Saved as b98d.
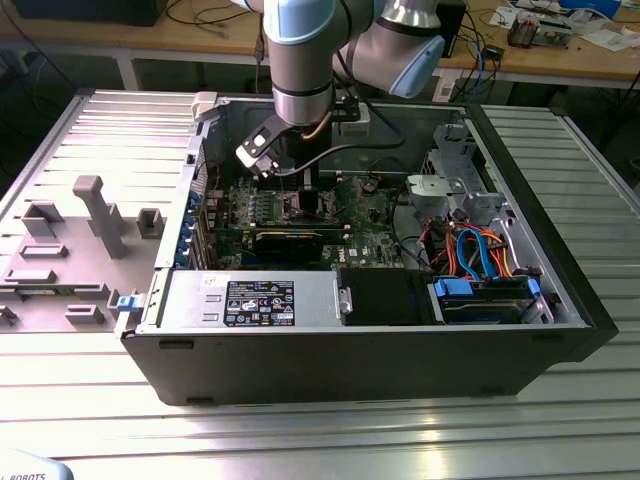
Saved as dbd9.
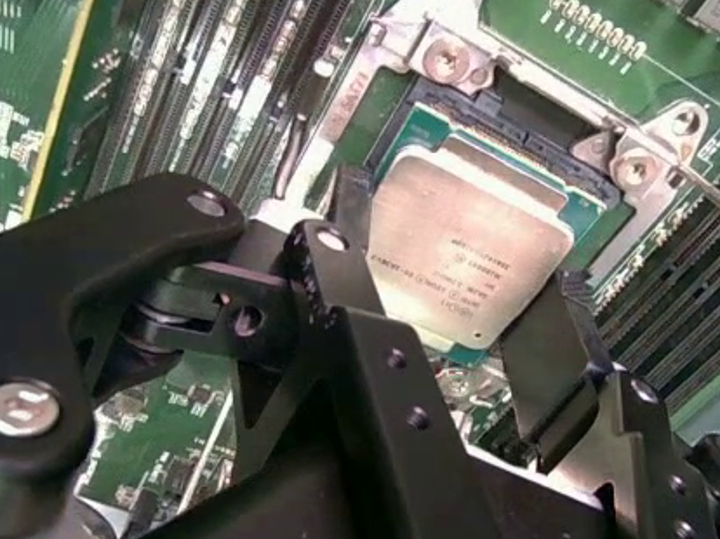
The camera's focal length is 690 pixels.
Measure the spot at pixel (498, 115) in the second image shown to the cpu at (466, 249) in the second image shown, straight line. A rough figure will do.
0.03 meters

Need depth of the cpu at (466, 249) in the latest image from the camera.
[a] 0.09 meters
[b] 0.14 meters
[b] 0.14 meters

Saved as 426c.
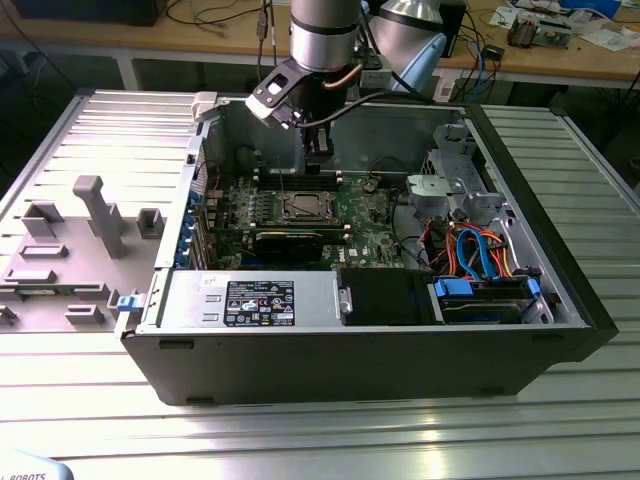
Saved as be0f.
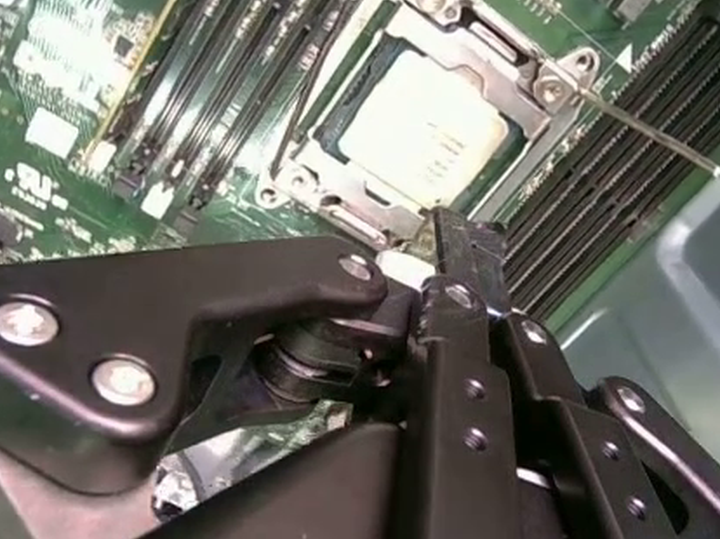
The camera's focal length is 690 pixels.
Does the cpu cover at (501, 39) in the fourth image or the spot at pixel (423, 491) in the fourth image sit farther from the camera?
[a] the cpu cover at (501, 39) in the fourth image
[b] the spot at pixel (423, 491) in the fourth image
[a] the cpu cover at (501, 39) in the fourth image

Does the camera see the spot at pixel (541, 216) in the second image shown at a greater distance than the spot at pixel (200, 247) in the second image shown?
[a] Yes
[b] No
[a] Yes

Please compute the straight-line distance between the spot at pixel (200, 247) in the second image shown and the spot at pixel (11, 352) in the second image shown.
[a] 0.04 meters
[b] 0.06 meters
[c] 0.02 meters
[a] 0.04 meters

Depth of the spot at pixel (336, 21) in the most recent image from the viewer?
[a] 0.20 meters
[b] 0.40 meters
[a] 0.20 meters

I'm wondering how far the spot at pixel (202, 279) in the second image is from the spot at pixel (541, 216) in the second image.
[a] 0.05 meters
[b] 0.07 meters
[b] 0.07 meters

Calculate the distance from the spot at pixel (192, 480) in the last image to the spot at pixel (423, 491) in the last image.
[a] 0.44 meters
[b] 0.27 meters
[b] 0.27 meters

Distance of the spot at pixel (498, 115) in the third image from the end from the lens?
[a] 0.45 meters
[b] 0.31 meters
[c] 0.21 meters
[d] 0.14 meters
[d] 0.14 meters

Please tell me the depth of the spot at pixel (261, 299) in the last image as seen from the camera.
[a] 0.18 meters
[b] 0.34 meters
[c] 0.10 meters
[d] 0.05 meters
[c] 0.10 meters

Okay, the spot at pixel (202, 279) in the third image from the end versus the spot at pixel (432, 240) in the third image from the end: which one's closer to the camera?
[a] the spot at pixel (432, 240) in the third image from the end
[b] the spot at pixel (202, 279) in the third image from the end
[b] the spot at pixel (202, 279) in the third image from the end

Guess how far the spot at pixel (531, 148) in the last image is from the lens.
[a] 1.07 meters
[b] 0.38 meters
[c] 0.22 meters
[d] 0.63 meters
[c] 0.22 meters

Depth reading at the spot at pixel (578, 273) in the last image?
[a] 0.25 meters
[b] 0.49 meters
[a] 0.25 meters

